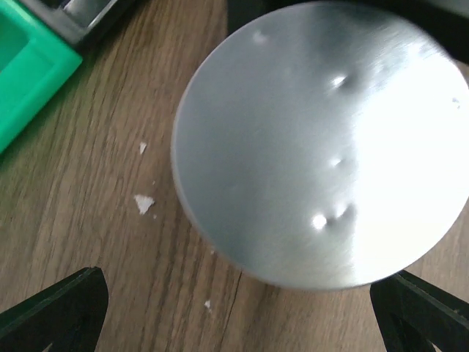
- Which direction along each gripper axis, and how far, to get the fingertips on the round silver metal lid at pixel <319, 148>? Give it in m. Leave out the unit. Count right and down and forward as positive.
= [0.023, -0.045, 0.006]
